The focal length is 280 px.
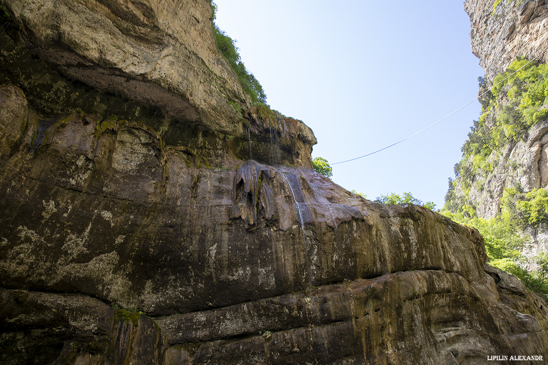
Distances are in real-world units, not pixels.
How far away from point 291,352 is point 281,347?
32cm

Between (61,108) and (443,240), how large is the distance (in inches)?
581

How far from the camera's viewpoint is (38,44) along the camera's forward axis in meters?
7.58

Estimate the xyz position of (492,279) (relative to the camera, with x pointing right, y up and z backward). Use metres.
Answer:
(10.18, -4.50, -13.17)

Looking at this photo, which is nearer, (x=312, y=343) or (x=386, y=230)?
(x=312, y=343)

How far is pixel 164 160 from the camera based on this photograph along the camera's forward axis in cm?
926

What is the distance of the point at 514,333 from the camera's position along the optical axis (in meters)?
10.8

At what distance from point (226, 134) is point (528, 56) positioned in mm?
49766

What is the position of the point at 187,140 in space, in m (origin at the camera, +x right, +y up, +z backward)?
(-3.51, 1.69, -11.49)

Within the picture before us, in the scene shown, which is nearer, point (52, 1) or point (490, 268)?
point (52, 1)

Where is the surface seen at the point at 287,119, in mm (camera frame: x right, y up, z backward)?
(734, 3567, -15938)

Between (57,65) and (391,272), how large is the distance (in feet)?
40.4

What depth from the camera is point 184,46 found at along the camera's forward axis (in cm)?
1062

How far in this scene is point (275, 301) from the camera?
321 inches

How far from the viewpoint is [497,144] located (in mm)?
44281

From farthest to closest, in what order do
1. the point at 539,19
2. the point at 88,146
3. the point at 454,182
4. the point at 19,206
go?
1. the point at 454,182
2. the point at 539,19
3. the point at 88,146
4. the point at 19,206

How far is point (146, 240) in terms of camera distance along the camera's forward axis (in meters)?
8.07

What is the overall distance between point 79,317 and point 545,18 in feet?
185

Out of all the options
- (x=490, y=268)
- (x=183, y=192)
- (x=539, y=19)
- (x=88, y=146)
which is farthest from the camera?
(x=539, y=19)

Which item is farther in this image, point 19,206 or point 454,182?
point 454,182

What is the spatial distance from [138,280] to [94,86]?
6.37m

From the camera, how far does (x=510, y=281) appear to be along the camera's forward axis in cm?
1382

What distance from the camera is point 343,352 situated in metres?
7.93
